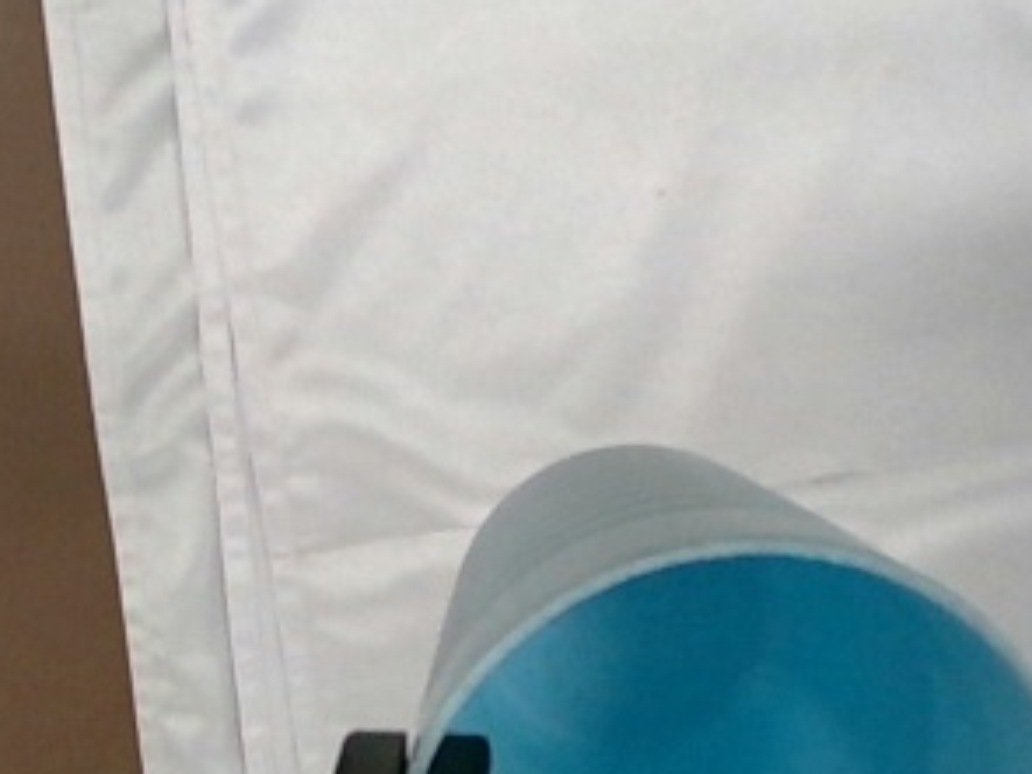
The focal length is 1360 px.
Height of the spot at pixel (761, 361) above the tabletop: 0 cm.
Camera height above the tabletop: 49 cm.
